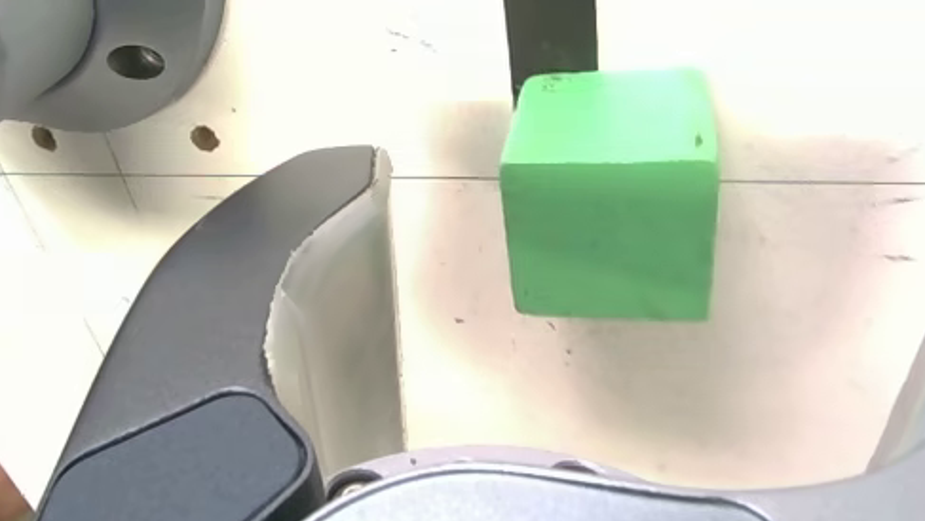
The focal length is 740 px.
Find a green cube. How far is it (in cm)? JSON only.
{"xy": [608, 160], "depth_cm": 13.7}
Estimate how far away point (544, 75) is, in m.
0.172
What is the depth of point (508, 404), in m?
0.243
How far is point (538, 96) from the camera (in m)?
0.164
